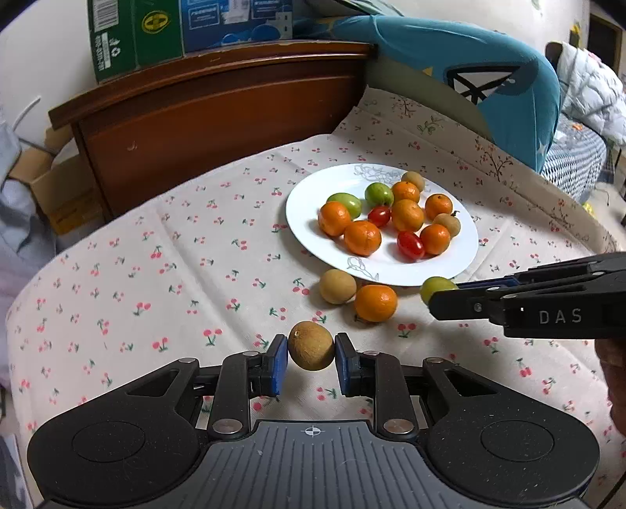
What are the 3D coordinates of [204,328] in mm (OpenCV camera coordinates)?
(-84, 45, 210)

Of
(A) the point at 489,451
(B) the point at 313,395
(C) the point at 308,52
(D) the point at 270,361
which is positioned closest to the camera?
(A) the point at 489,451

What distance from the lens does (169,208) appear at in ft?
1.014

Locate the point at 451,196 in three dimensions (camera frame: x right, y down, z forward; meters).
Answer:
(0.168, -0.090, 0.323)

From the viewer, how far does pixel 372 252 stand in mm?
252

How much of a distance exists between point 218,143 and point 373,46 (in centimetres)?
30.1

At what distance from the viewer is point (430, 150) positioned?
1.235 ft

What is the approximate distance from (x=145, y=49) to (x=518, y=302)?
411 millimetres

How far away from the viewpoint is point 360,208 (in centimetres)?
28.6

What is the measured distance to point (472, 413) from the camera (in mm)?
58

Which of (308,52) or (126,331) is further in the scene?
(308,52)

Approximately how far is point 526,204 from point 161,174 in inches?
19.74

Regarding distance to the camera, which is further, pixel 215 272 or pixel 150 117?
pixel 150 117

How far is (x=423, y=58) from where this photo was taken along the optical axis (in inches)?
12.57

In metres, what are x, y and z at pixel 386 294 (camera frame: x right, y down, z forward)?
(0.052, 0.017, 0.205)

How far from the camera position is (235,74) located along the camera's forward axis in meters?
0.316

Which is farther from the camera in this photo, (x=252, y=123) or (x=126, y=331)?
(x=252, y=123)

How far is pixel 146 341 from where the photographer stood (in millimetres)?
198

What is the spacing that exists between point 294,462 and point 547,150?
0.430m

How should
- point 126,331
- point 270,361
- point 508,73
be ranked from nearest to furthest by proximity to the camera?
point 270,361, point 126,331, point 508,73

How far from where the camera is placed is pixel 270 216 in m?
0.302

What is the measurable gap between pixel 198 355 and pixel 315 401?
0.296 ft

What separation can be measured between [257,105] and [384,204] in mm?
240
